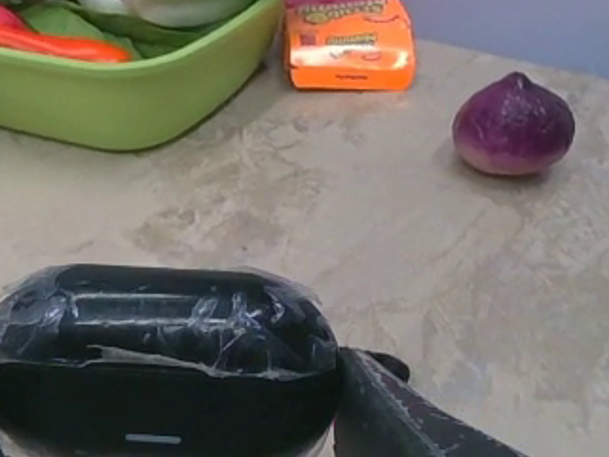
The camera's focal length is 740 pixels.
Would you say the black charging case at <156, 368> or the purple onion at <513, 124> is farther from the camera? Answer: That's the purple onion.
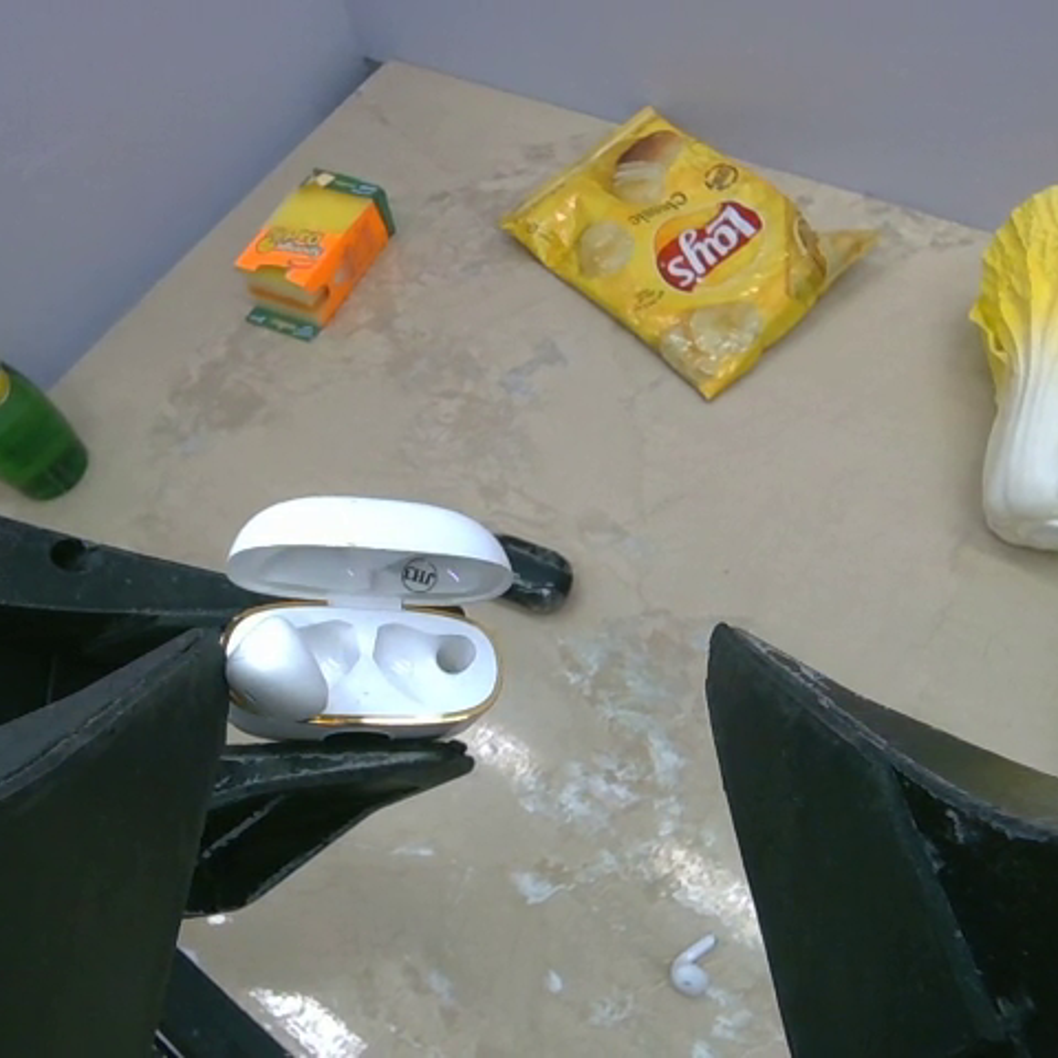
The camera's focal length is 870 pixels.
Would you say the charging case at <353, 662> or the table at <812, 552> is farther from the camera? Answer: That's the table.
